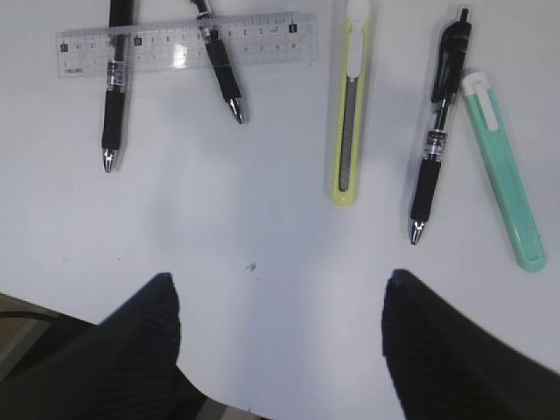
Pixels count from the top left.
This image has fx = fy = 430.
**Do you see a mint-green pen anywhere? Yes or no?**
yes

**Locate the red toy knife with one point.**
I can't spot any red toy knife.

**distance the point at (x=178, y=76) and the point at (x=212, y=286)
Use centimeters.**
about 14.3 cm

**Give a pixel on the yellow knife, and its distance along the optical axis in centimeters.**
(x=351, y=113), 26.9 cm

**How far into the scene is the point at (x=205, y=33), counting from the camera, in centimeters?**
about 27.5 cm

